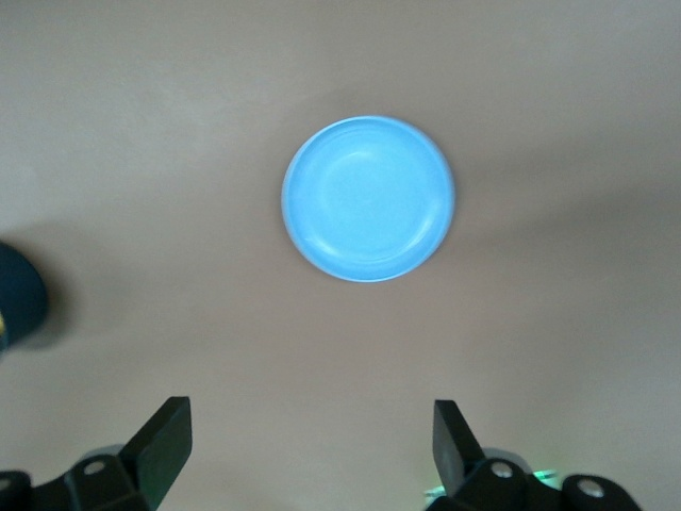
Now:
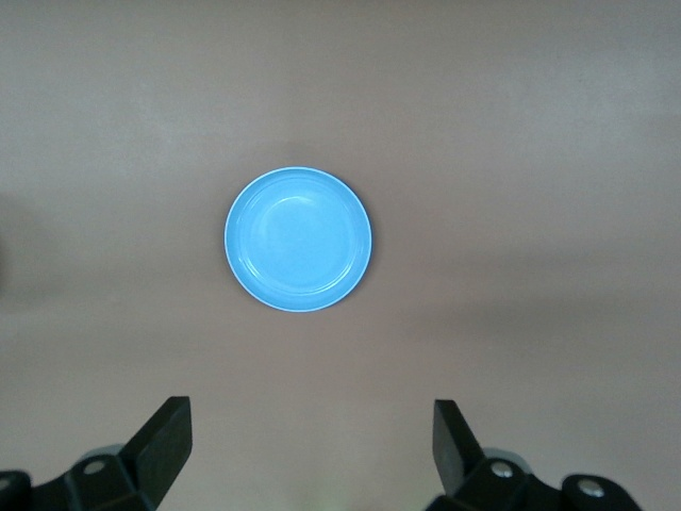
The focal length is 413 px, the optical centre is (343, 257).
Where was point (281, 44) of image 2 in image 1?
out of view
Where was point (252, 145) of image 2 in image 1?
[292, 105]
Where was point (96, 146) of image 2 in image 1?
[128, 148]
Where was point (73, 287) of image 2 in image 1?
[146, 301]
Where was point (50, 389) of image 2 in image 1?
[151, 401]
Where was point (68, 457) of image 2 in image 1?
hidden
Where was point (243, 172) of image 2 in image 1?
[289, 139]
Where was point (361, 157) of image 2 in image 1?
[419, 88]
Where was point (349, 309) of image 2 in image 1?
[437, 265]
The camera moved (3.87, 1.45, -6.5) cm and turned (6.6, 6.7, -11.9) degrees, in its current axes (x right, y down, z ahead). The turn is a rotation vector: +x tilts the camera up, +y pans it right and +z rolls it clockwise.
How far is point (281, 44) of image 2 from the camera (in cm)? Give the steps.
In image 1: out of view, so can't triangulate
Depth by eye ~ 53.3 cm
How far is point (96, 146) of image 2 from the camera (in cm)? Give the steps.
In image 1: (128, 148)
Lens distortion: small
Without the rotation = (128, 148) rotated by (-6.6, -6.7, 11.9) degrees = (95, 144)
Shift in y = 144 - 146 = -2 px, too small to triangulate
Depth by eye ~ 56.1 cm
